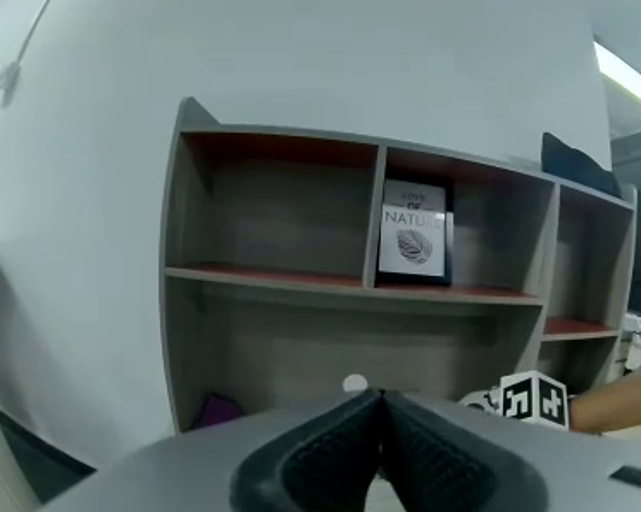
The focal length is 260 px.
Find the depth of point (343, 95). I need it in mm. -> 467
Estimate the camera's range to point (424, 88). I need it in mm. -> 452
Estimate how far point (343, 95) lies from point (424, 88) in the physical scene. I need it in mm. -> 167
the camera and point (152, 211) less than 740 mm apart? -> Yes.
